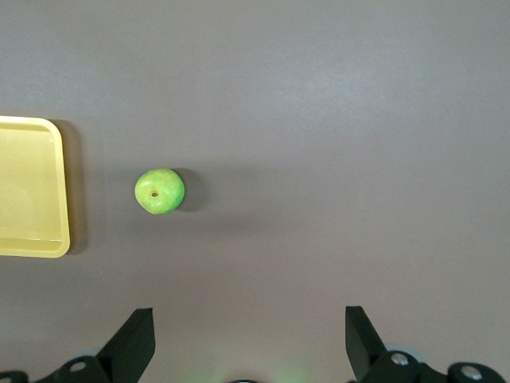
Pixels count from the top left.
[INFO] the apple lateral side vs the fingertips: left
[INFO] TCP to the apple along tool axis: 39.0 centimeters
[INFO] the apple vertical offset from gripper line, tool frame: up by 2.5 centimeters
